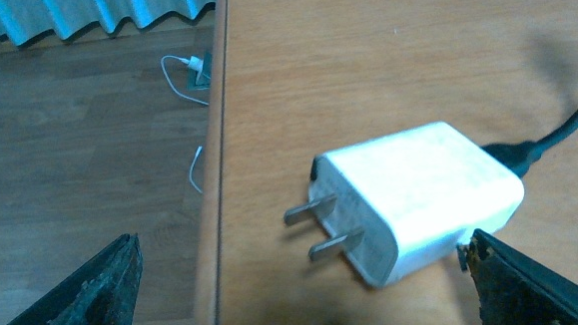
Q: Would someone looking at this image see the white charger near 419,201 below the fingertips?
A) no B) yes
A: A
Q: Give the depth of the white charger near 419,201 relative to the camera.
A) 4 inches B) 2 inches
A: A
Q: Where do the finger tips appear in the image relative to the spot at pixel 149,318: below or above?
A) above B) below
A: A
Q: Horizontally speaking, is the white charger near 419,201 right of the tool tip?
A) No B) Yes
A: B
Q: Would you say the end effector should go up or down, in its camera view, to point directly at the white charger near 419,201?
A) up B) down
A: A
